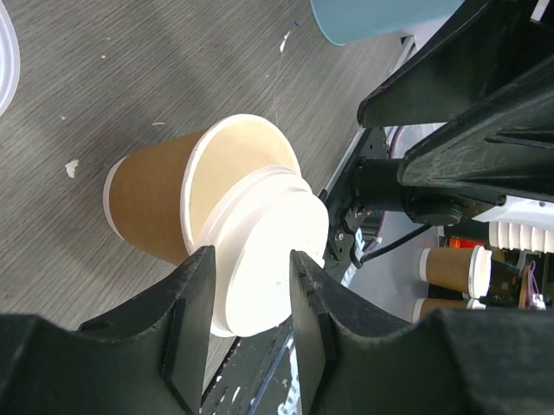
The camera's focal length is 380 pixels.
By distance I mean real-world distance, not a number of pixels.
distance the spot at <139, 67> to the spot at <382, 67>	40 cm.
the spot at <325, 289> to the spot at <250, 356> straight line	26 cm.
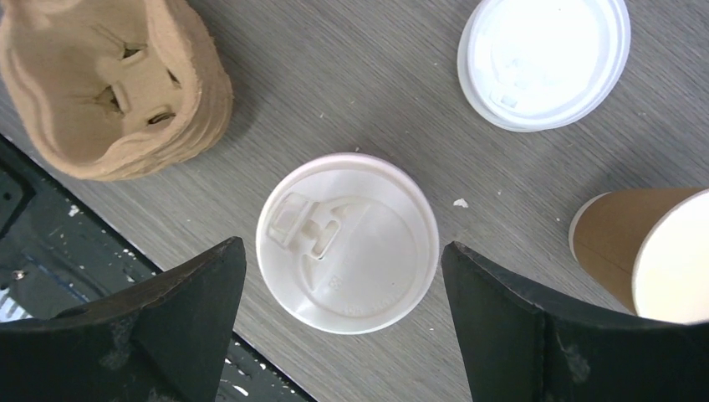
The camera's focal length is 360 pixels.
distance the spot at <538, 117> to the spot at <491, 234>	9 cm.
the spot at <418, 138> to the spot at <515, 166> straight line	7 cm.
